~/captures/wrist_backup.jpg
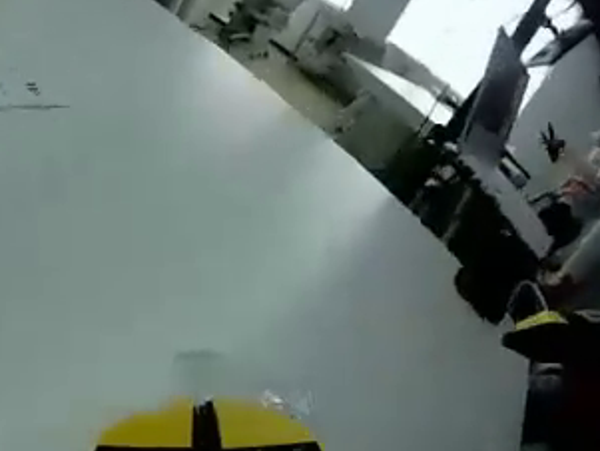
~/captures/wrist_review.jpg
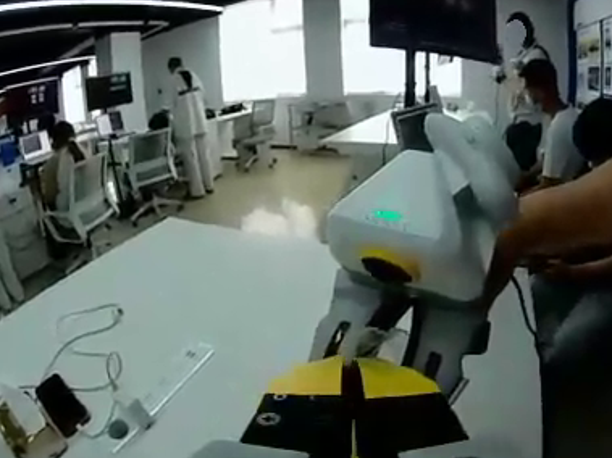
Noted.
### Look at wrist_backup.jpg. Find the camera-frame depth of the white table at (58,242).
Close to 24 centimeters.

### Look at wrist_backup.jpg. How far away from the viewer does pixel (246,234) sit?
It's about 38 centimeters away.

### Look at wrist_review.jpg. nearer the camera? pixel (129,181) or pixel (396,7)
Pixel (396,7) is the nearer one.

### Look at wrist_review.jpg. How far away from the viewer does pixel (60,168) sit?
I'd estimate 198 centimeters.

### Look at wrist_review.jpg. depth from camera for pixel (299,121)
The depth is 513 centimeters.

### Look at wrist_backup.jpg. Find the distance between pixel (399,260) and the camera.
Roughly 53 centimeters from the viewpoint.

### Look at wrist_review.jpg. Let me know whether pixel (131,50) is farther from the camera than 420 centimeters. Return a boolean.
true

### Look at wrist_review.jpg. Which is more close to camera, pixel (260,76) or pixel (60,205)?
That's pixel (60,205).

